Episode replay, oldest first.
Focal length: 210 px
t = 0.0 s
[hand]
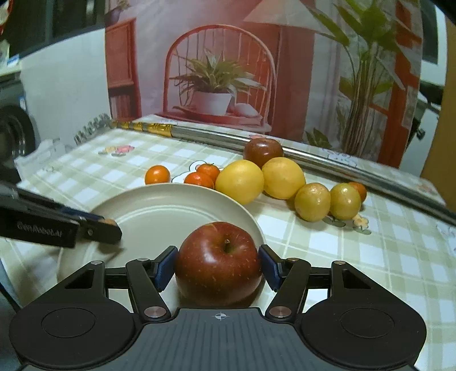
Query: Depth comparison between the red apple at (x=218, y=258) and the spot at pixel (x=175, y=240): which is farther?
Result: spot at pixel (x=175, y=240)
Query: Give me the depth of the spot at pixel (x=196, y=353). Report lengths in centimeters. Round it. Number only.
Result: 4
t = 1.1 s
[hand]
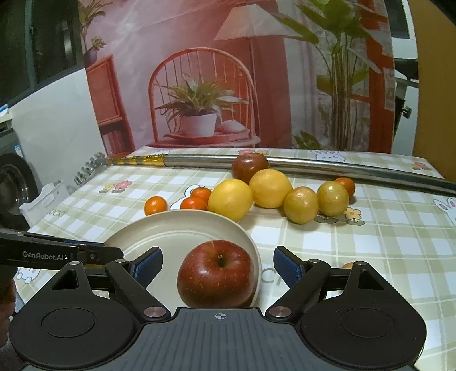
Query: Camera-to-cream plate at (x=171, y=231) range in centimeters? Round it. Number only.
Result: 28
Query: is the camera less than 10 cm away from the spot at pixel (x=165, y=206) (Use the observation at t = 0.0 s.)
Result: No.
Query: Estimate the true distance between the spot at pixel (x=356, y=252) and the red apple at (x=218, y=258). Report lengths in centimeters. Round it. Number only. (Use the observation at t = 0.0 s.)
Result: 18
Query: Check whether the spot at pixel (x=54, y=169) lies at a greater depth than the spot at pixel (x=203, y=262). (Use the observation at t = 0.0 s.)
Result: Yes.
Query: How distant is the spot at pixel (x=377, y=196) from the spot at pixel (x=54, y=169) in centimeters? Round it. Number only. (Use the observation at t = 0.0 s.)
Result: 63
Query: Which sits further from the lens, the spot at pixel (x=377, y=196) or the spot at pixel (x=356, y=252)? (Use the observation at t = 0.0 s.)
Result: spot at pixel (x=377, y=196)
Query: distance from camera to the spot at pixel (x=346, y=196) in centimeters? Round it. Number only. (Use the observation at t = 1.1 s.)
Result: 24
